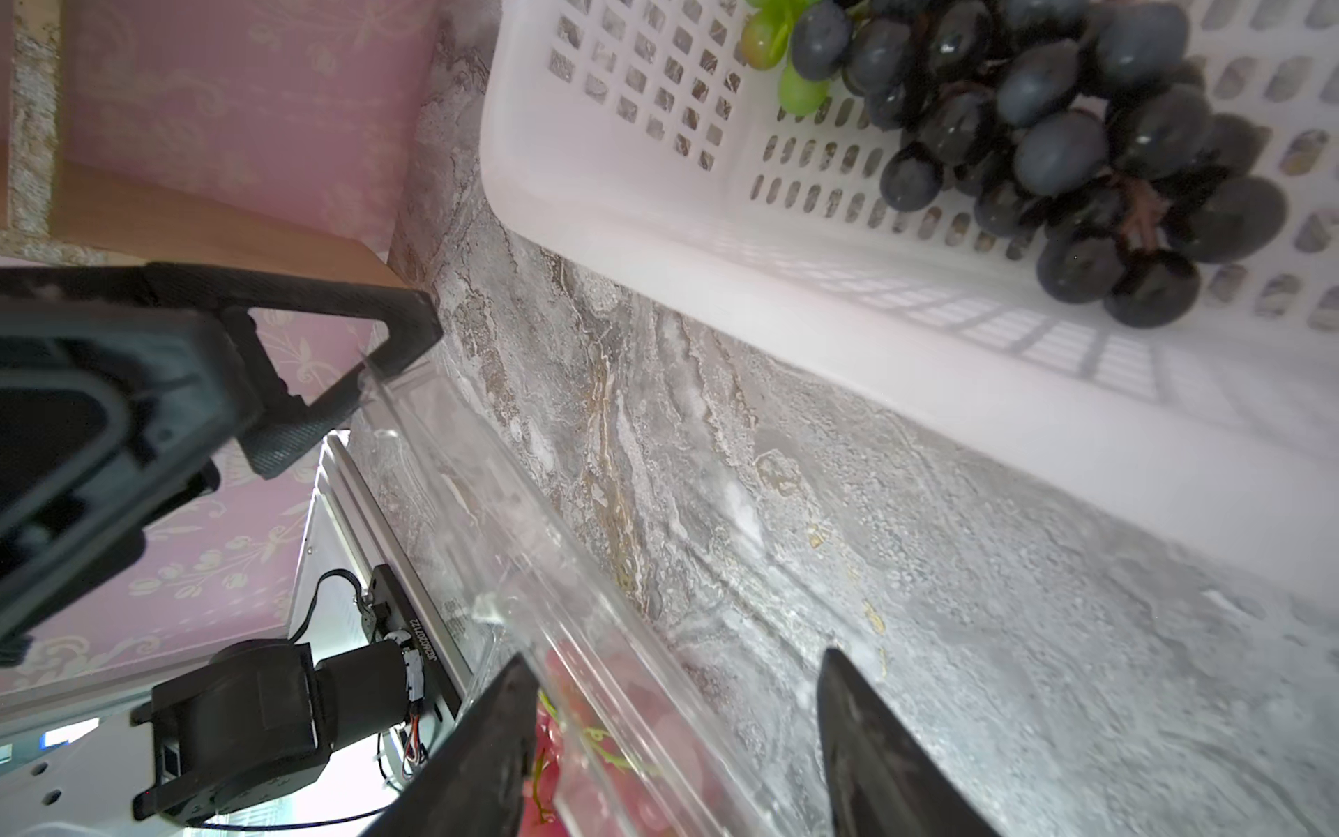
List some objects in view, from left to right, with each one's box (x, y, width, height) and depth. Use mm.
1. green grape: [739, 0, 57, 70], 182 mm
2. black grape bunch: [740, 0, 547, 328], 111 mm
3. green grape: [778, 62, 52, 54], 174 mm

